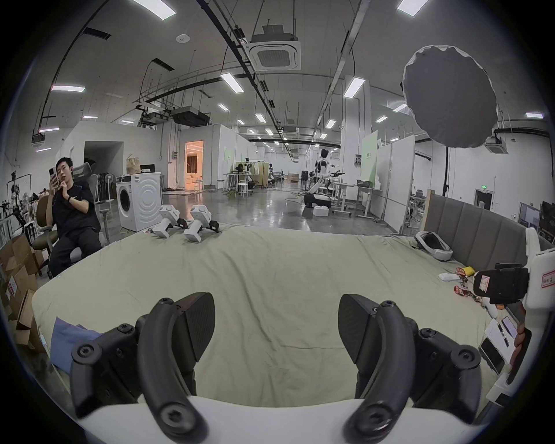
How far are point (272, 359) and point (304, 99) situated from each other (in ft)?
26.623

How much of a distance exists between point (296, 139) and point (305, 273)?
7663 millimetres

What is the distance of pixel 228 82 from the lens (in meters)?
3.311

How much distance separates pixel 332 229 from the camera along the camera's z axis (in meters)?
2.754

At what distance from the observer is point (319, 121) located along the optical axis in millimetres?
6622

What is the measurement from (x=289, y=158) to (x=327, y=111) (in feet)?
9.494

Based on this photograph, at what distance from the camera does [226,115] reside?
6492mm

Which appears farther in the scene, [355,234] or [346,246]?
[355,234]

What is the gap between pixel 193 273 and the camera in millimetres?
509

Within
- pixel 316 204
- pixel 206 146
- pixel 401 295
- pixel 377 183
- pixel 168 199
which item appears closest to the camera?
pixel 401 295

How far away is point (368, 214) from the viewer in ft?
12.509

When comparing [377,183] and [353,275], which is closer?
[353,275]

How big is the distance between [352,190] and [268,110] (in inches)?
192.71

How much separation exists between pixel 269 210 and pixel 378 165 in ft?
10.032

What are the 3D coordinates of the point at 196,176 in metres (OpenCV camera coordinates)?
(-3.718, -2.129, 6.773)

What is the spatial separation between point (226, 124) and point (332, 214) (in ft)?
21.628

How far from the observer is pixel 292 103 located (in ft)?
20.418

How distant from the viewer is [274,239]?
2.839 ft

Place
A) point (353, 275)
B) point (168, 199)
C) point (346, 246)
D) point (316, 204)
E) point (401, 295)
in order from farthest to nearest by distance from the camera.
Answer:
point (168, 199), point (316, 204), point (346, 246), point (353, 275), point (401, 295)

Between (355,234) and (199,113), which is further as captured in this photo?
(199,113)

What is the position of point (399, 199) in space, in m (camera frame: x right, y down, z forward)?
(2.296, -0.450, 2.535)

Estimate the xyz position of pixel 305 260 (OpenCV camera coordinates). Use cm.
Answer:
(11.6, 15.7, 66.5)

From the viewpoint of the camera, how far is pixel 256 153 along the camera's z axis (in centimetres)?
720.5
